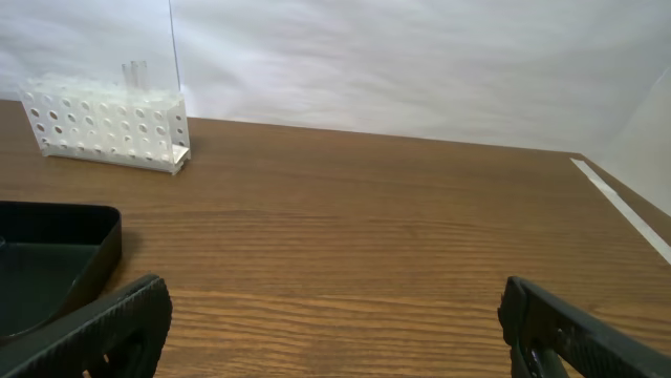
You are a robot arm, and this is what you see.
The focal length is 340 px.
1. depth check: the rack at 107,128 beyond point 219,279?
yep
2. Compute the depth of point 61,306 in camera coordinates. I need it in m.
0.221 metres
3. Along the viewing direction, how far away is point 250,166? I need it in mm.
482 millimetres
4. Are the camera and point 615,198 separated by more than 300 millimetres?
yep
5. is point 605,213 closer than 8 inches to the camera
nope
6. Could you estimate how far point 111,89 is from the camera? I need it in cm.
41.5 centimetres
